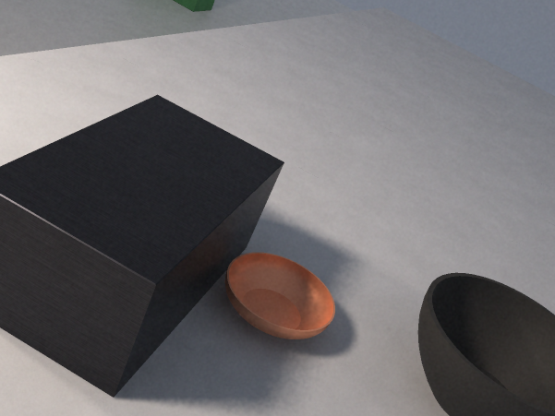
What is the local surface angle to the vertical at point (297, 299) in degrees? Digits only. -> 64
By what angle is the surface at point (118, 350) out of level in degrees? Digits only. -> 90
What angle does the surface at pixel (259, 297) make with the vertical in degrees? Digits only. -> 90
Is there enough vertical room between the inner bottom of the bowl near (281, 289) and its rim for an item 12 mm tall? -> yes
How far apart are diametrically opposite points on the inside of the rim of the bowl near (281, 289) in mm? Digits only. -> 102
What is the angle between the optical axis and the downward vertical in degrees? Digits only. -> 62
